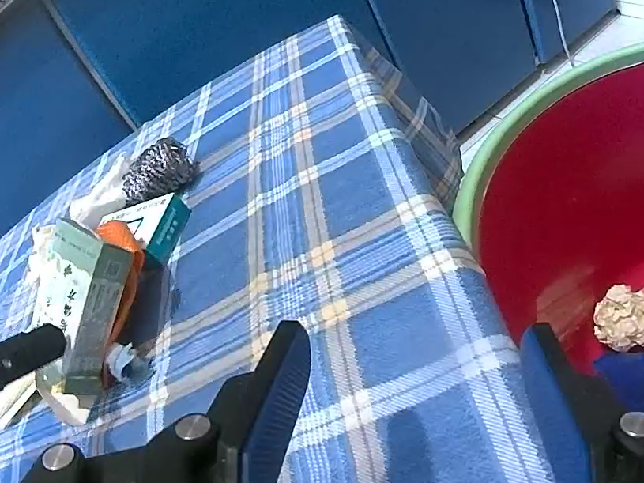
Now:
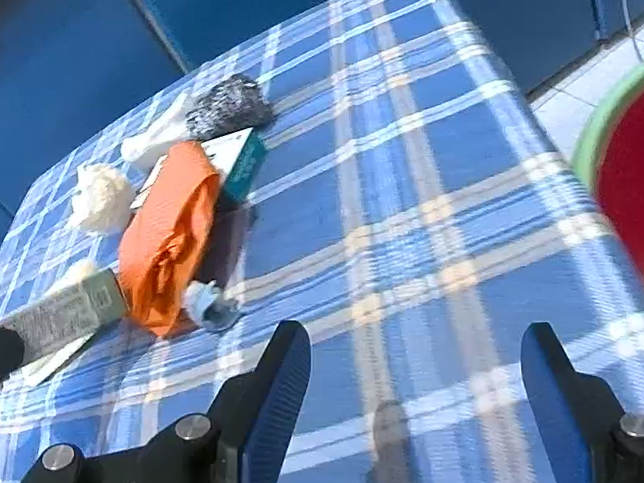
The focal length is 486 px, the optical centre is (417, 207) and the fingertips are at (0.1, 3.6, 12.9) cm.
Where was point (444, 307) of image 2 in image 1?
[322, 341]
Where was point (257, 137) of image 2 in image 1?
[179, 199]
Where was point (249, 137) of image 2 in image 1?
[171, 200]
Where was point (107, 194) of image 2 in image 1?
[57, 253]
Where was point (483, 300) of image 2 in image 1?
[354, 333]
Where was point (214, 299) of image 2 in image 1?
[131, 358]
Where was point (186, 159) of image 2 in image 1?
[120, 221]
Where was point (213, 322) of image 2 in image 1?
[129, 377]
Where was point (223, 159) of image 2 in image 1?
[148, 223]
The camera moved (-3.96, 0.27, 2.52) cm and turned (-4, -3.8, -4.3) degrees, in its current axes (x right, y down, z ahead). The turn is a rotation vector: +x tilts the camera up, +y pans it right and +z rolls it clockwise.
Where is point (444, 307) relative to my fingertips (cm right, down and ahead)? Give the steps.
Match in image 1: (322, 341)
Lens distortion: small
With the camera's turn undone = (322, 341) rotated by (4, 3.8, 4.3) degrees = (348, 298)
Shift in x = 348 - 444 = -96 px
Pixels from centre = 348 - 417 = -69 px
Depth = (focal length * move right - pixels from centre * move ahead) / shift = (486 * (-3.96) - (-69) * 2.52) / (-96) = (-1924.56 - (-173.88)) / (-96) = -1750.68 / (-96) = 18.2 cm
Right of the camera = (x - centre x) * depth / focal length = (444 - 417) * 18.2 / 486 = 1.0 cm
Down from the camera = (y - centre y) * depth / focal length = (307 - 207) * 18.2 / 486 = 3.7 cm
From the fingertips = (right, down, depth) - fingertips = (1.0, 3.7, 18.2) - (0.1, 3.6, 12.9) = (0.9, 0.1, 5.3) cm
Between the fingers? no
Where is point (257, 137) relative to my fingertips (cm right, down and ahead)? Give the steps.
Match in image 1: (179, 199)
Lens distortion: too large to triangulate
Depth by eye ~ 28.5 cm
Right of the camera ~ -9.9 cm
Down from the camera ~ -4.3 cm
From the fingertips = (right, down, depth) - fingertips = (-9.9, -4.3, 28.5) - (0.1, 3.6, 12.9) = (-10.0, -7.9, 15.6) cm
Between the fingers? no
